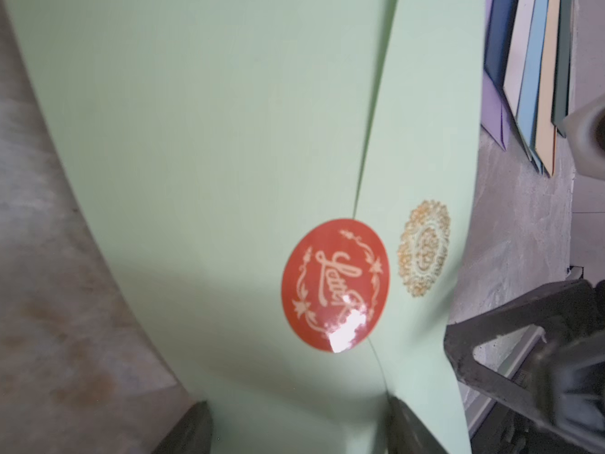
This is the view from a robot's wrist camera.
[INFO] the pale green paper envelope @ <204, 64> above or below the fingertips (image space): above
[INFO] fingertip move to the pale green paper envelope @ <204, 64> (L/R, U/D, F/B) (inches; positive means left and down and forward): (0.8, -3.5, 0.3)
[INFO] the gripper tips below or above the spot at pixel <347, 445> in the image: above
